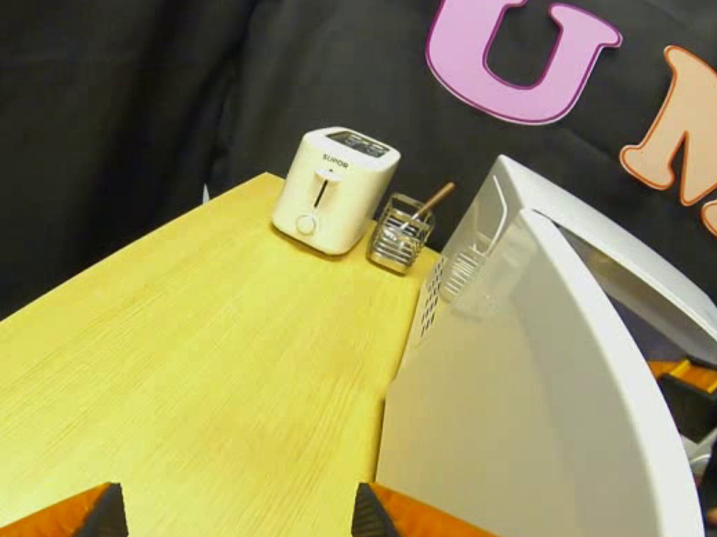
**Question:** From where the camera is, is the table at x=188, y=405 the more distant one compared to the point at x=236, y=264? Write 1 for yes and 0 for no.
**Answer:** 0

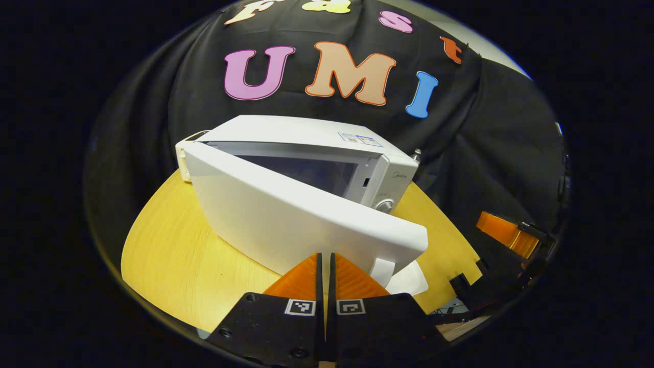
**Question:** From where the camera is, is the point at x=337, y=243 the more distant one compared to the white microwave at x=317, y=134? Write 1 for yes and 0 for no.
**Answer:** 0

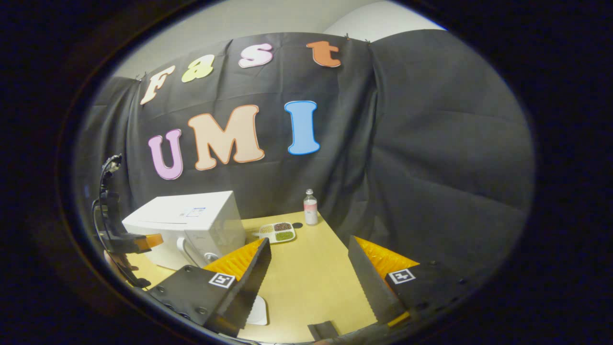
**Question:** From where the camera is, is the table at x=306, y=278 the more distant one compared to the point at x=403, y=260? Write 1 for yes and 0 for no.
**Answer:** 1

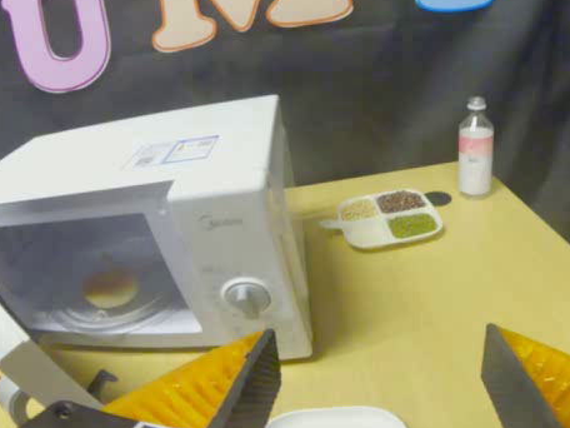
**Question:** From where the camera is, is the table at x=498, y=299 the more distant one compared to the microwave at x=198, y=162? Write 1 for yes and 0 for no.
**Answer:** 1

